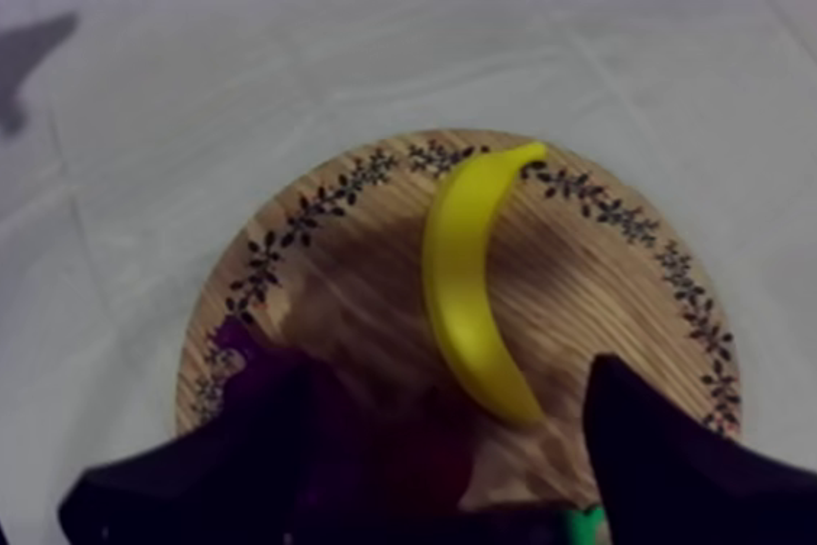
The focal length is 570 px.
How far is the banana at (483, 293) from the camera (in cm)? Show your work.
Physical size ≈ 12.6 cm
Edge pixels: (482, 404), (485, 154)
Size in the image = √((485 - 482)² + (404 - 154)²) = 250 px
Depth = focal length · physical size / size in the image = 570 · 12.6 / 250 = 28.7 cm
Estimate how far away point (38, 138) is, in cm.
28.1
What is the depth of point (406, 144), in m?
0.306
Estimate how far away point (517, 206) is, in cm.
30.9
